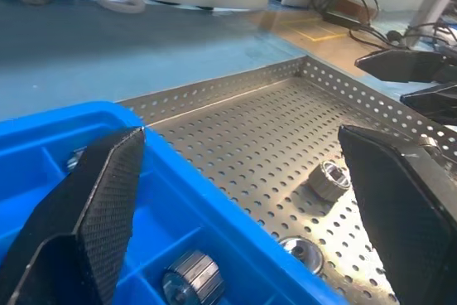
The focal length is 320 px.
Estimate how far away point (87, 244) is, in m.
0.062
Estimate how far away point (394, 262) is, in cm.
7.4
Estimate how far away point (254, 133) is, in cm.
38.0
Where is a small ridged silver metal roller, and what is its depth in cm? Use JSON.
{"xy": [192, 282], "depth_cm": 16.7}
